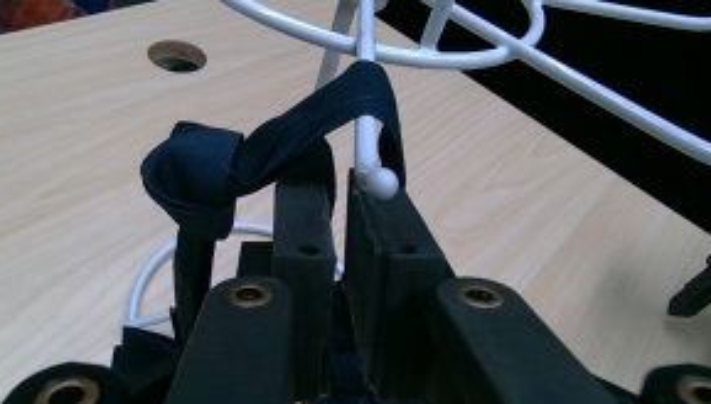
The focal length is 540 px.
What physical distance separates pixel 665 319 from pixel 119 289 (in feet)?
1.228

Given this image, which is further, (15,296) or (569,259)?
(569,259)

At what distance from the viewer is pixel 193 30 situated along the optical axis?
0.488 metres

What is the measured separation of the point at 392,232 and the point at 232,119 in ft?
1.156

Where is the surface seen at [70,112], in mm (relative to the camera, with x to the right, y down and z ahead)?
(-205, -65, 366)

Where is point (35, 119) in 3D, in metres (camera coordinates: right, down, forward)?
(-0.222, -0.058, 0.350)

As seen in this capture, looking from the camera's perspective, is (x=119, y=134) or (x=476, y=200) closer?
(x=119, y=134)

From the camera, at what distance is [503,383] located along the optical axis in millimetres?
59

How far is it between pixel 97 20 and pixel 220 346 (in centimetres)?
48.2

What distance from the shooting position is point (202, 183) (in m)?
0.104

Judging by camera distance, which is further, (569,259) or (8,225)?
(569,259)

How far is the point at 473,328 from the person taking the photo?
6.8 centimetres

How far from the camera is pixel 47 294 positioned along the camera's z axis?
0.265 meters

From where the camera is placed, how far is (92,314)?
0.873 ft

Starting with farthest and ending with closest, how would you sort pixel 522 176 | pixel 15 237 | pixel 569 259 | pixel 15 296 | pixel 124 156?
1. pixel 522 176
2. pixel 569 259
3. pixel 124 156
4. pixel 15 237
5. pixel 15 296

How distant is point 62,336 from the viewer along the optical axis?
0.829 ft

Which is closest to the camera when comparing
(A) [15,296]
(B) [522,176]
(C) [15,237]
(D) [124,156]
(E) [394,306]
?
(E) [394,306]

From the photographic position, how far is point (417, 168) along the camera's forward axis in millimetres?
438

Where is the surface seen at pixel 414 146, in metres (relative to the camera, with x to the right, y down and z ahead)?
(0.048, -0.046, 0.459)

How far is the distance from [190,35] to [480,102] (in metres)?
0.287

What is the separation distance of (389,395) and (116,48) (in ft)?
1.430

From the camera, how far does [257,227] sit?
0.337 meters

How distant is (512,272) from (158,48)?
1.142 ft
